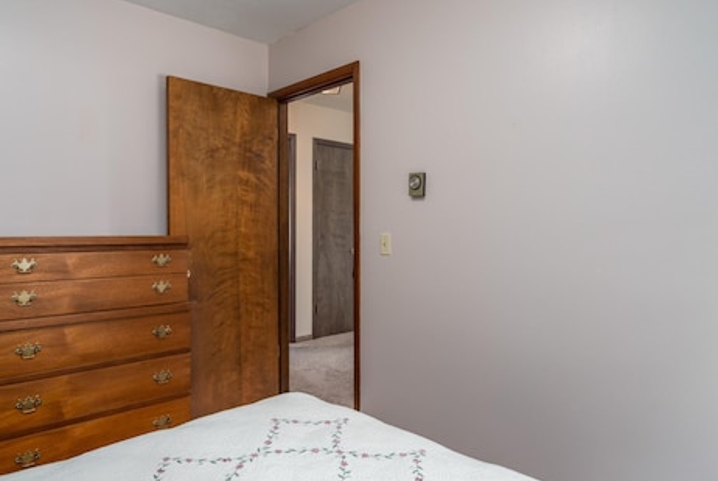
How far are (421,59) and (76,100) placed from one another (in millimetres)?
1854

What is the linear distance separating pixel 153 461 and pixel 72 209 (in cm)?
190

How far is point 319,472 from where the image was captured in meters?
1.11

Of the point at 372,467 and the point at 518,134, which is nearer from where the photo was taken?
the point at 372,467

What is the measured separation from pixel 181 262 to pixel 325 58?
1503mm

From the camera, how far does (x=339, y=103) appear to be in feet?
16.4

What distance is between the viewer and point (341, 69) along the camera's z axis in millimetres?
2838

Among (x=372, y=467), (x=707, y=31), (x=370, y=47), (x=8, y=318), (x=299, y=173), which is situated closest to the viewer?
(x=372, y=467)

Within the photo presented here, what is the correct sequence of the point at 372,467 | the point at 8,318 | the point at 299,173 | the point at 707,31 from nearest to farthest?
the point at 372,467
the point at 707,31
the point at 8,318
the point at 299,173

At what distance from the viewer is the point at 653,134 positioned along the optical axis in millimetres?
1724

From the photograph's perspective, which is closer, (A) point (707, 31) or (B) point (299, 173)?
(A) point (707, 31)

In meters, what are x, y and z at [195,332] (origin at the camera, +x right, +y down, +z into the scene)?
(-1.00, 0.55, 2.92)

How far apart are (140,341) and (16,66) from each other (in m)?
1.52

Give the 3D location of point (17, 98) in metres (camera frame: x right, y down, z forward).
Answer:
(-1.72, -0.71, 2.35)

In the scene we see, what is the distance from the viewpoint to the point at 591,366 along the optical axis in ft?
6.23

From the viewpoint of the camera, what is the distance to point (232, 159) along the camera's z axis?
3071mm

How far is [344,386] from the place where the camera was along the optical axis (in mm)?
3625

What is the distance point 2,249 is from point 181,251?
2.59 feet

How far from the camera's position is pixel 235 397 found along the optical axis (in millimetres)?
3102

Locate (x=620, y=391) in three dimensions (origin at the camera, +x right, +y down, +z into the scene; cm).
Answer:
(95, 54, 182)

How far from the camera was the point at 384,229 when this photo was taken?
2.64 m

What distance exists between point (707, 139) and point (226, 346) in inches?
104

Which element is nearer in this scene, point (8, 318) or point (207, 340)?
point (8, 318)
